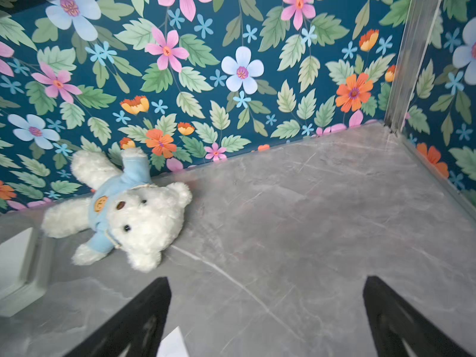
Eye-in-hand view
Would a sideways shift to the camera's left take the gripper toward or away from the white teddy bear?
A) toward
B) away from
A) toward
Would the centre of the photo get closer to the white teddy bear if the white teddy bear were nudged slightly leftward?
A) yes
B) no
B) no
